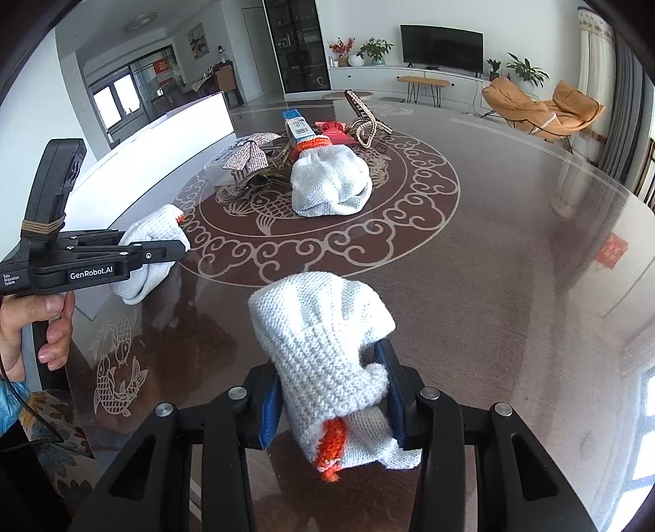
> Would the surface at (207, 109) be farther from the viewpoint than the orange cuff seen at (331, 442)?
Yes.
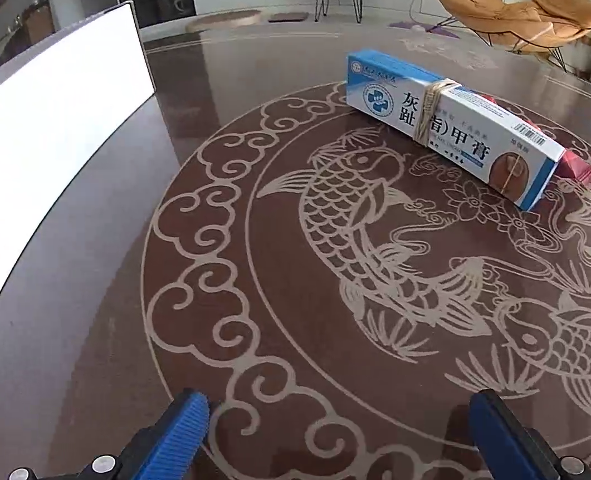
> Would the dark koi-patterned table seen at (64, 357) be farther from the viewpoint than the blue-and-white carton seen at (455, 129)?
No.
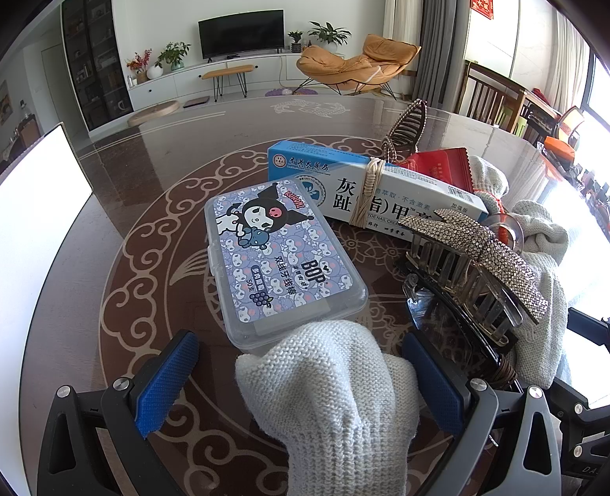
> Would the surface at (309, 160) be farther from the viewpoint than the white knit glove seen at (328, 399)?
Yes.
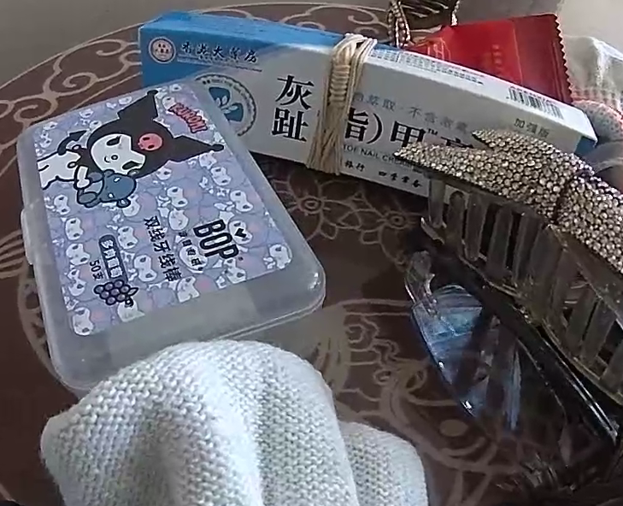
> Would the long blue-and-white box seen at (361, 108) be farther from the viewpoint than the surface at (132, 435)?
Yes.
